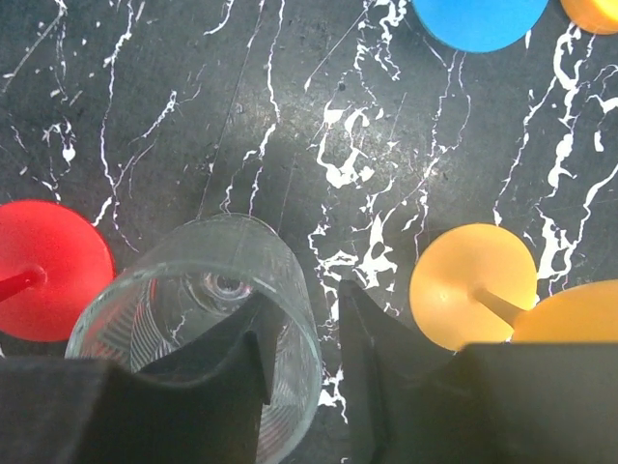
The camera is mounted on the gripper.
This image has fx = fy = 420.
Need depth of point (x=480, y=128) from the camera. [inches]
8.6 in.
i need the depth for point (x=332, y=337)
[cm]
Around 23.3 cm.
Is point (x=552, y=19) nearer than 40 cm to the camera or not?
Yes.
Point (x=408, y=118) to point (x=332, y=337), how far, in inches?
About 4.9 in apart.
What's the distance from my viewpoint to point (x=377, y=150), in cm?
About 21.7 cm.
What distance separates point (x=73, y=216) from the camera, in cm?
Depth: 20.9 cm.
